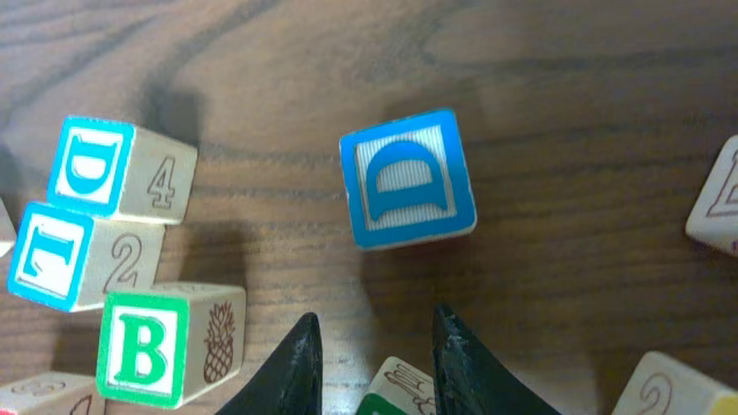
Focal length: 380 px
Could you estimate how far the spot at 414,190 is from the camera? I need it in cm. Close to 9.1 centimeters.
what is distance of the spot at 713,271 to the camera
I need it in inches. Roughly 3.9 inches from the viewpoint.
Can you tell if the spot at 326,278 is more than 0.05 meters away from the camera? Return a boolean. True
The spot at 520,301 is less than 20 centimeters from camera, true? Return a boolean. True
